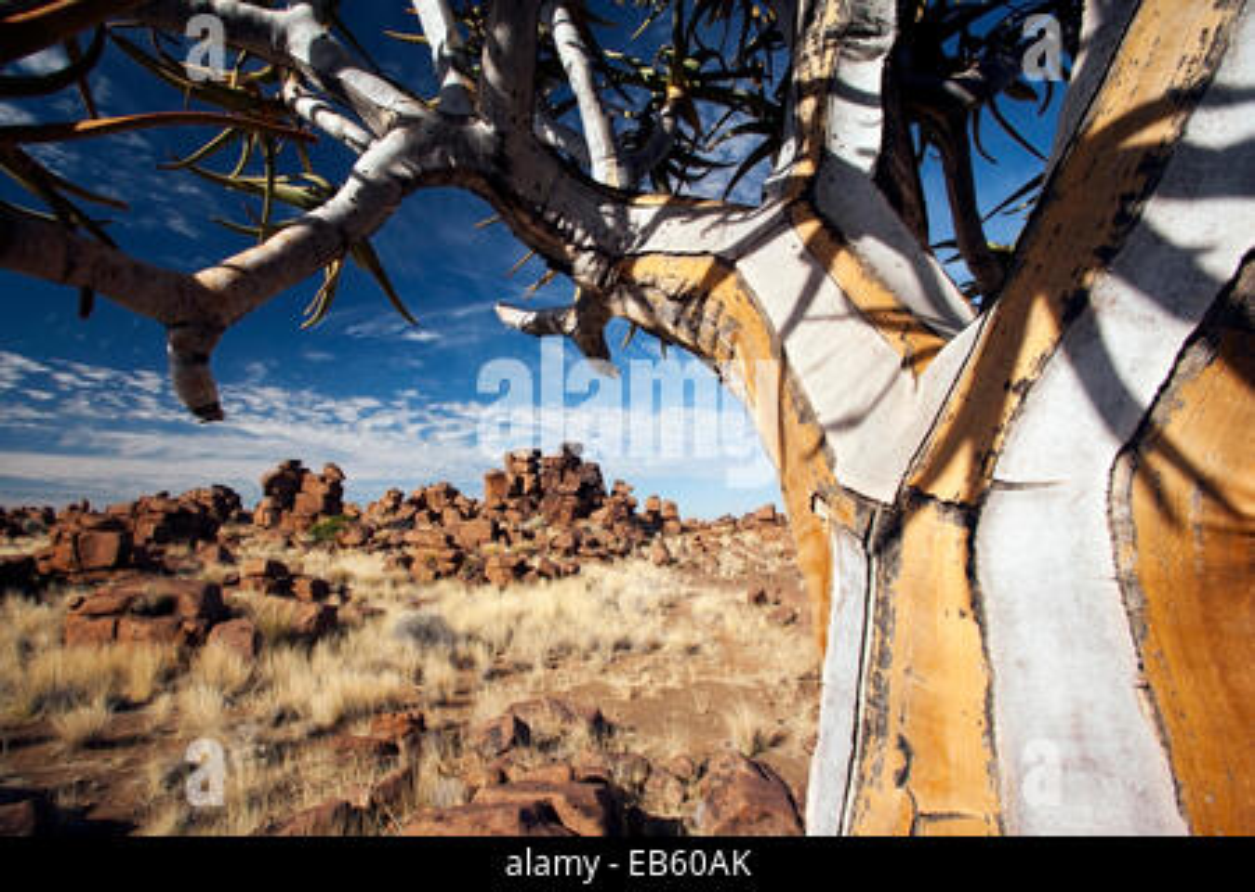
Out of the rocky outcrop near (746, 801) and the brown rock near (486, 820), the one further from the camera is the rocky outcrop.
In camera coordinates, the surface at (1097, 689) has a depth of 5ft.
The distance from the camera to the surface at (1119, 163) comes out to 5ft.
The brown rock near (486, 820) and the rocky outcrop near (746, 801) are 5ft apart.
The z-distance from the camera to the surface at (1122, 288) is 5ft.
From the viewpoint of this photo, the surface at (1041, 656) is 5ft away.
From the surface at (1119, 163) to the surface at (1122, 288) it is 1ft.
